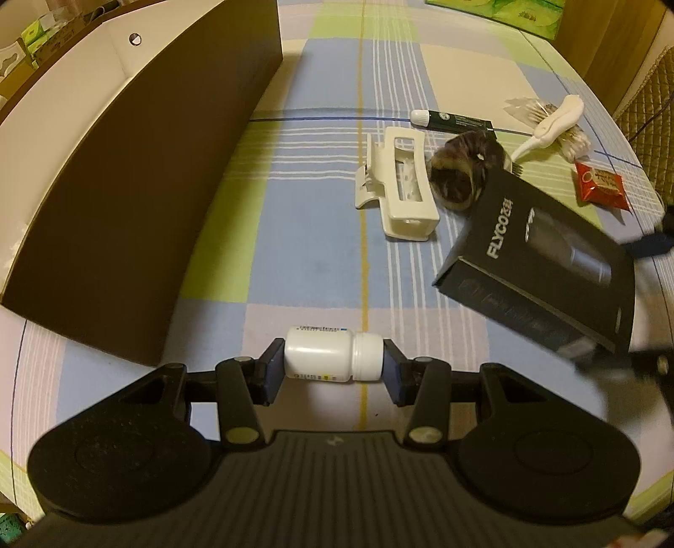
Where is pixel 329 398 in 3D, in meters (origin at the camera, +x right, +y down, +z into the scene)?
(-0.004, 0.065, 0.154)

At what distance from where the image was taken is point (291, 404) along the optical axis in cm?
15.2

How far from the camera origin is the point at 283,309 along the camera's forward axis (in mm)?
173

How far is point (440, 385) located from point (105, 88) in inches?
17.57

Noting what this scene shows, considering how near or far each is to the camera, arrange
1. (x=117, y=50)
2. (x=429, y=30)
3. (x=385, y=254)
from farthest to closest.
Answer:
(x=429, y=30)
(x=117, y=50)
(x=385, y=254)

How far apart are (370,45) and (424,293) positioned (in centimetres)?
30.1

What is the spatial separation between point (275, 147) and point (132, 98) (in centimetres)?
13.3

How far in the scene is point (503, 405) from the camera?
6.7 centimetres

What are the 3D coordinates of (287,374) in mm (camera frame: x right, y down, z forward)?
(-21, 45, 132)

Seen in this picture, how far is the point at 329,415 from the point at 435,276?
99 mm

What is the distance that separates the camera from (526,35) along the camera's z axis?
358 millimetres

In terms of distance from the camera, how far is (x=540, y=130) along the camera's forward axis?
0.218 metres

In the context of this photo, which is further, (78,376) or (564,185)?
(564,185)

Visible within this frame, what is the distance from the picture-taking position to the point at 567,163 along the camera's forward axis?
0.226m

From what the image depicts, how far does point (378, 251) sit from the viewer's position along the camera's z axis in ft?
0.616

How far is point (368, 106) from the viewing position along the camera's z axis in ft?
0.805

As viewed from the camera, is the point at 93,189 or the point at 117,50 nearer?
the point at 93,189

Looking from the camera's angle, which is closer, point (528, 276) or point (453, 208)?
point (528, 276)

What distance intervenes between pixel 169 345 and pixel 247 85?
20.4 centimetres

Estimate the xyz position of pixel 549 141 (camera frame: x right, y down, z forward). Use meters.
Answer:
(0.188, -0.115, 0.214)

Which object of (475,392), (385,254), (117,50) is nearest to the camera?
(475,392)

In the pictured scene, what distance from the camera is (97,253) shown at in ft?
0.334

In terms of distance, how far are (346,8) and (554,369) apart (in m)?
0.513
